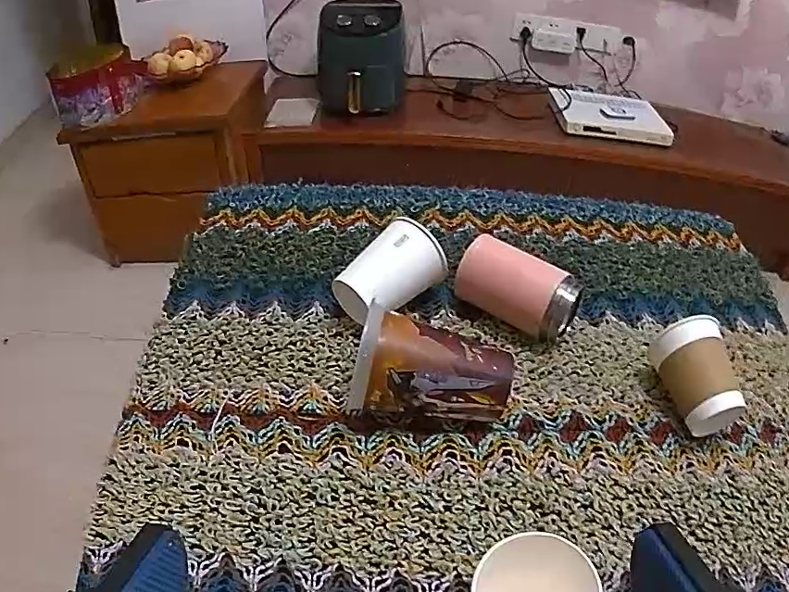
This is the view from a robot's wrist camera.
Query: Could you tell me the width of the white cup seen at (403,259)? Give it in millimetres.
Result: About 61 millimetres.
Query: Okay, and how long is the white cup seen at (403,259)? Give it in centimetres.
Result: 10.0 centimetres, roughly.
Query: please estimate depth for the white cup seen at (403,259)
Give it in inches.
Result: Estimated at 18.9 inches.
